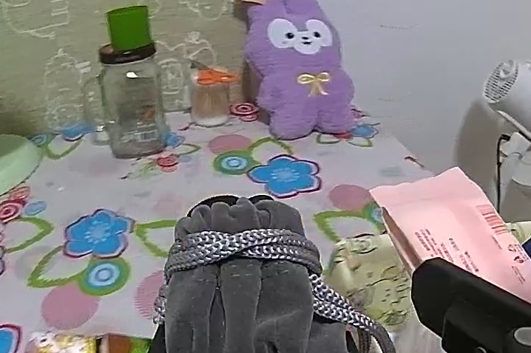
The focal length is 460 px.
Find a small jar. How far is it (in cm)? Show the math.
Pixel: (209, 94)
Edges: (190, 94), (236, 100)
Size in the image = √((236 - 190)² + (100 - 94)²) = 46 px
Actual size ≈ 6.5 cm
Depth = focal length · actual size / size in the image = 460 · 6.5 / 46 = 65.0 cm
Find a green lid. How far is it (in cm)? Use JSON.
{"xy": [129, 29], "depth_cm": 47.9}
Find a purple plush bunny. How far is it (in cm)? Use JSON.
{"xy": [301, 68], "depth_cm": 56.7}
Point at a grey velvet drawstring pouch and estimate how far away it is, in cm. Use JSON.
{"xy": [245, 334], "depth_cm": 9.6}
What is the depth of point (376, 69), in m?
0.729
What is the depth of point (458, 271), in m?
0.101
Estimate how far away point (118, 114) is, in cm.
52.3
